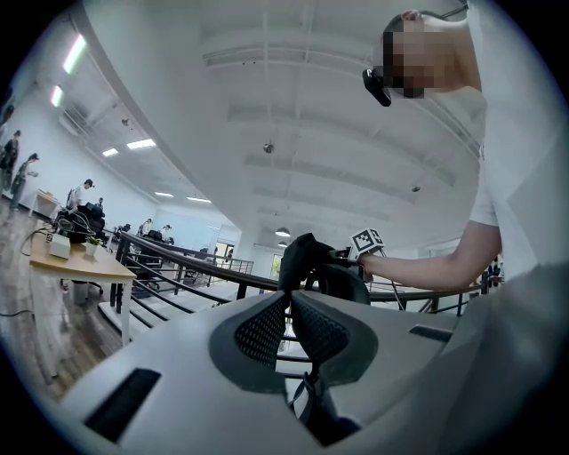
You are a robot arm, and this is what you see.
At what distance from the camera does the spot at pixel [382, 116] appear (feet)? 5.3 ft
What's the camera depth reading for the spot at pixel [348, 184] (feet)? 11.8 ft
Along the viewing direction, how far away is the spot at pixel [229, 141] (feet)? 8.6 ft
Any idea how far the spot at pixel [371, 152] is from the spot at pixel [382, 116] (feet)? 2.9 ft
The spot at pixel [264, 113] to the spot at pixel [401, 201], how far (feet)? 15.0 ft
Which has more distance from the camera: the spot at pixel [328, 156] or the spot at pixel [371, 152]? The spot at pixel [328, 156]
